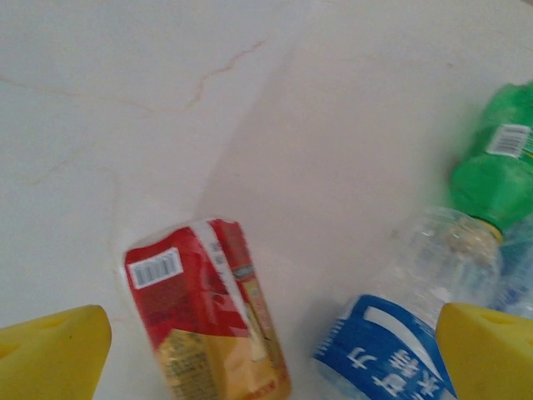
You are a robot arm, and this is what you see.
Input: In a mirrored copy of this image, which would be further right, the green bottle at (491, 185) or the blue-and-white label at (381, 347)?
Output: the blue-and-white label
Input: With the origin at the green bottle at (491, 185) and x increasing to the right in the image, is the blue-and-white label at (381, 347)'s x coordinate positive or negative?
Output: negative
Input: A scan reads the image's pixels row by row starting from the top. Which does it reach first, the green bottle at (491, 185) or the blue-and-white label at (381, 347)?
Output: the green bottle
